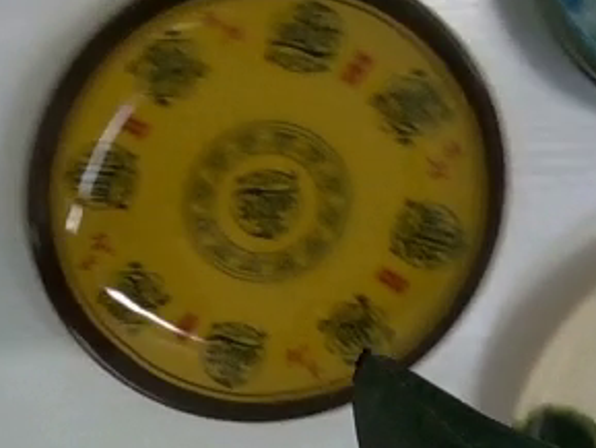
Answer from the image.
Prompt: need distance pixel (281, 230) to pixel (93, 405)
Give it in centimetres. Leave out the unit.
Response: 9.4

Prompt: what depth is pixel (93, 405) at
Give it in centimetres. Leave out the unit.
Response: 28.5

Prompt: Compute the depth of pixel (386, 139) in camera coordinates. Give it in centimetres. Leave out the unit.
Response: 26.9

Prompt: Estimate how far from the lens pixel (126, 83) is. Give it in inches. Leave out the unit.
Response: 9.8

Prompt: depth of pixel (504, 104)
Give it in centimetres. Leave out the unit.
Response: 27.4

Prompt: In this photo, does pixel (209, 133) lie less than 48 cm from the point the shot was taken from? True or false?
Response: true

